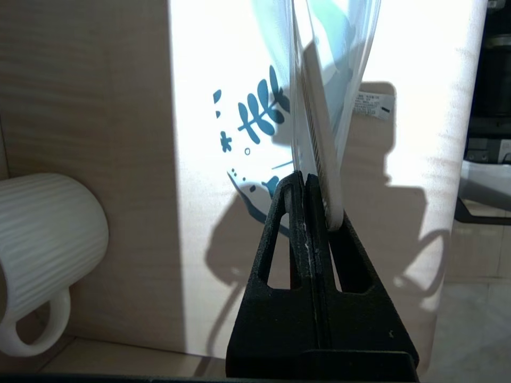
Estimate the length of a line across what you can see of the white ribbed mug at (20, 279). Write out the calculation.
Real size: about 12.4 cm
Edges: (20, 177), (20, 356)
Size in the image = 356 - 177 = 179 px
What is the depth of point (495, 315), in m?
1.039
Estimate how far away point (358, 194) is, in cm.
24.3
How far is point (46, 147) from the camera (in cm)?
27.8
